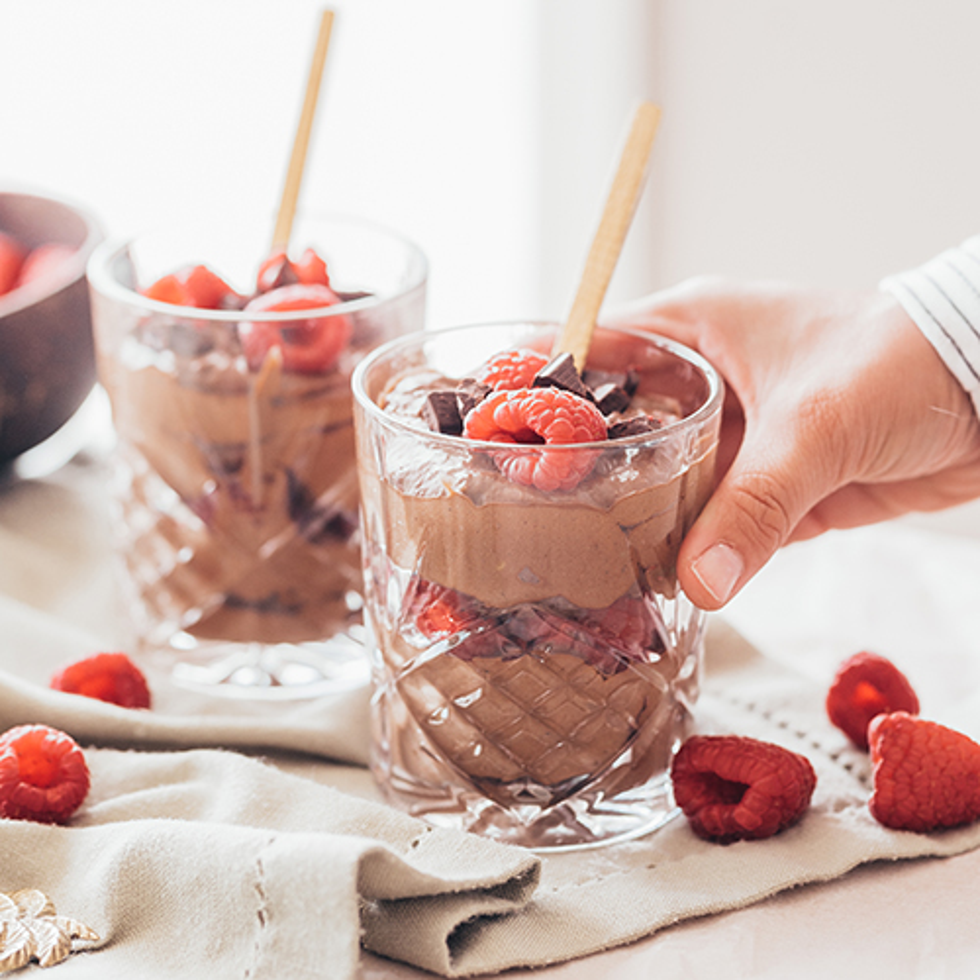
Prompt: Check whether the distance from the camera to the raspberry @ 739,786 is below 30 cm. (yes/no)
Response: no

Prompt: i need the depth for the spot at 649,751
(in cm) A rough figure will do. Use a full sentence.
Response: The distance between the camera and the spot at 649,751 comes out to 42 cm.

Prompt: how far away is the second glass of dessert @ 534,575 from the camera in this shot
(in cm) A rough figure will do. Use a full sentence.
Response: Seen from the camera, the second glass of dessert @ 534,575 lies at a depth of 39 cm.

